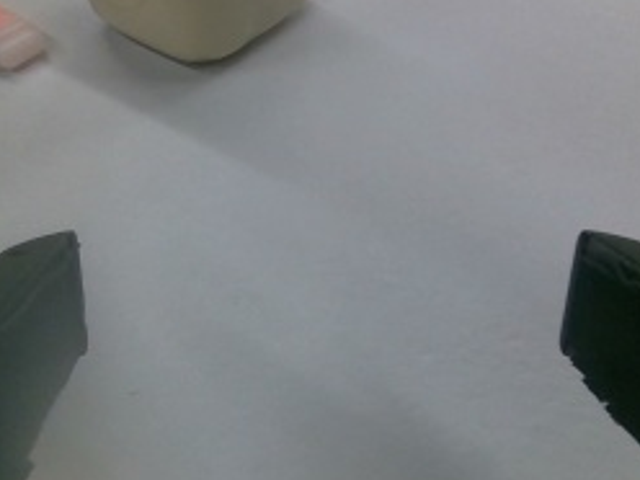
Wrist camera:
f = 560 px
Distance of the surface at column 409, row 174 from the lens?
Roughly 19.0 centimeters.
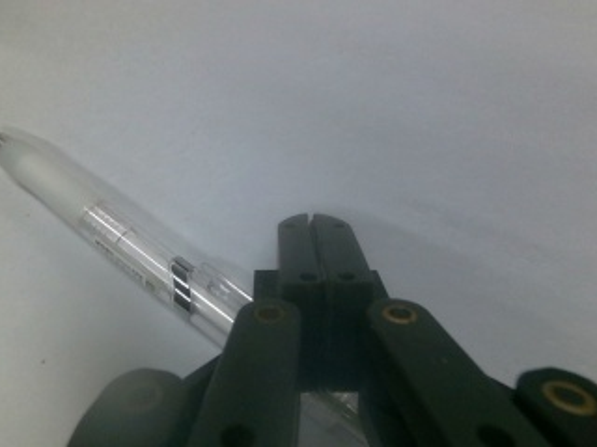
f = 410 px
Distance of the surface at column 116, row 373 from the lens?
Roughly 10.6 centimeters.
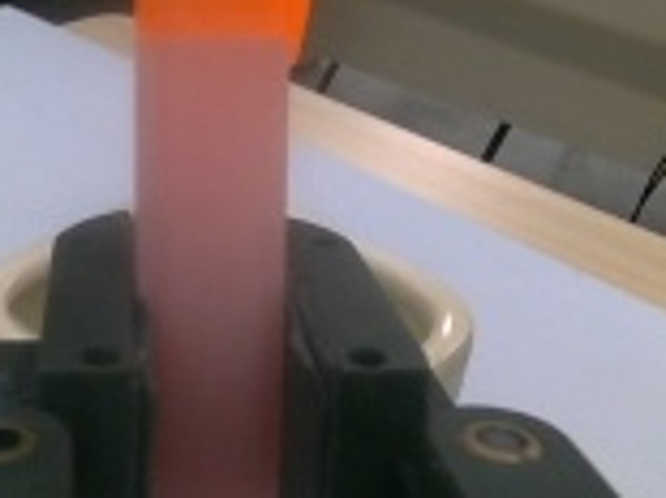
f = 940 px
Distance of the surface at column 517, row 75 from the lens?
Roughly 160.3 centimeters.
